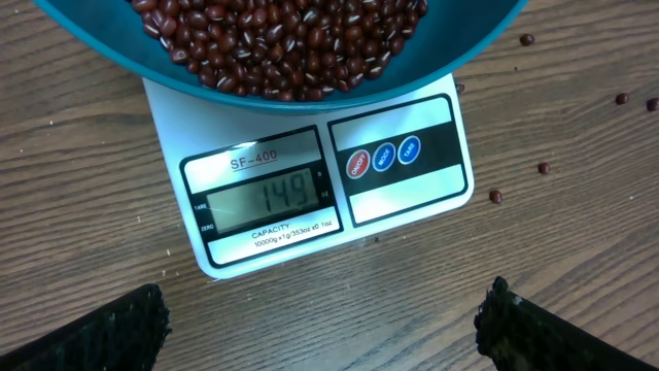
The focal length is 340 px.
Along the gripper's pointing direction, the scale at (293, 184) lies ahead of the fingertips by 0.080 m.
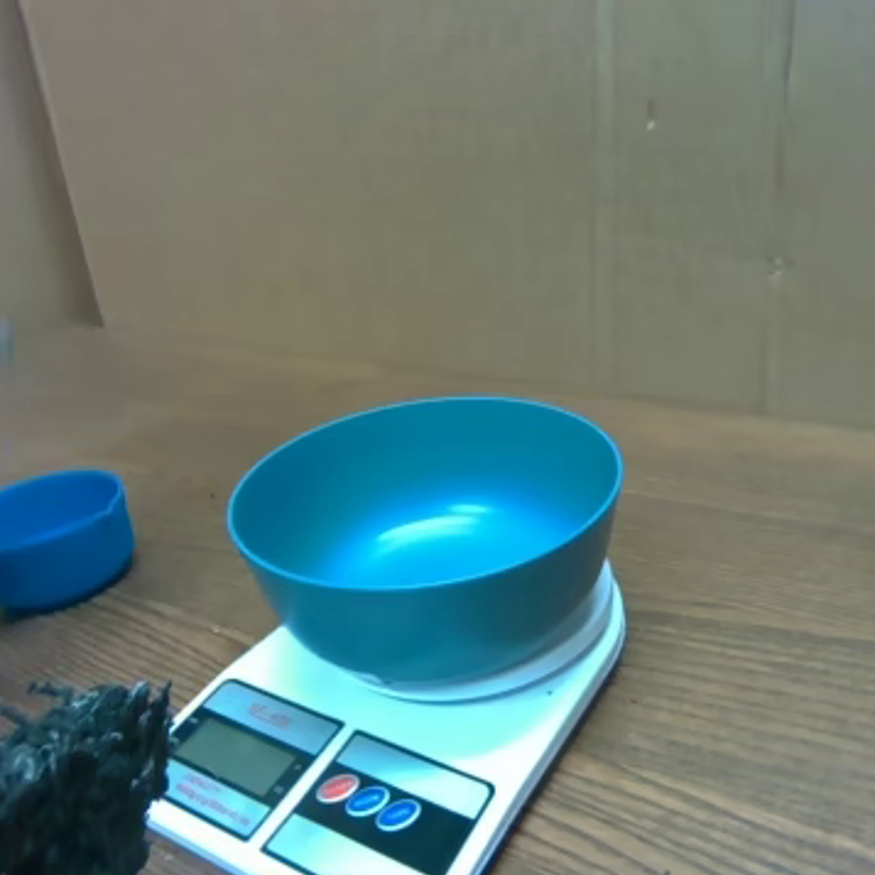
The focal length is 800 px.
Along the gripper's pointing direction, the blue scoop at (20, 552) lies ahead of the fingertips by 0.277 m.
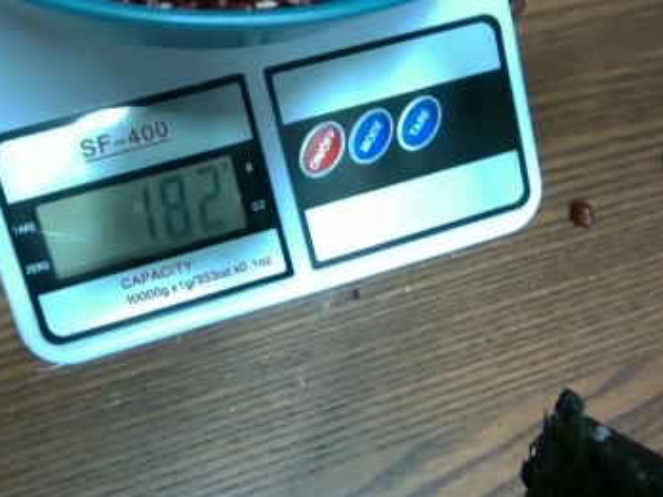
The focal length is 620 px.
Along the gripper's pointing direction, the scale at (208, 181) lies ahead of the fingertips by 0.081 m.
